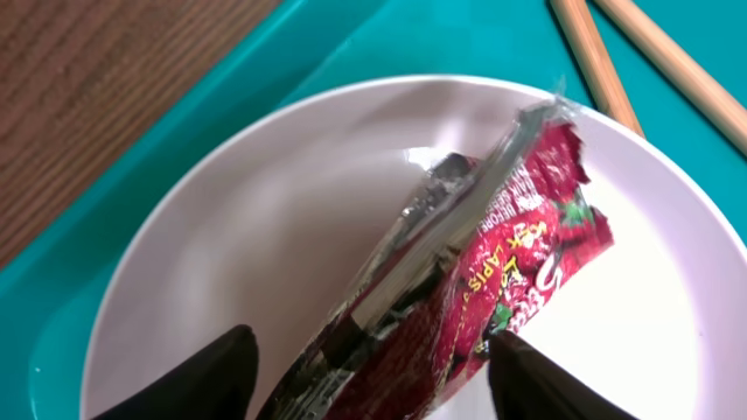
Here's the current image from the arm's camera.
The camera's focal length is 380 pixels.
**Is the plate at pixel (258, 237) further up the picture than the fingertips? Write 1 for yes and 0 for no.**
1

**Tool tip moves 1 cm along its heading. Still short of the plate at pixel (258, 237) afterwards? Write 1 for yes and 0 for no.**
1

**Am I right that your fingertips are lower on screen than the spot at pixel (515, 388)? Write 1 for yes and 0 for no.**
0

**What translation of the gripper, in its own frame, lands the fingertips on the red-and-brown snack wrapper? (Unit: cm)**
1.8 to the right, then 2.0 up, then 0.3 back

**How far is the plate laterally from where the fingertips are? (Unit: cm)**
3.3 to the left

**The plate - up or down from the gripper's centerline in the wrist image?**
up

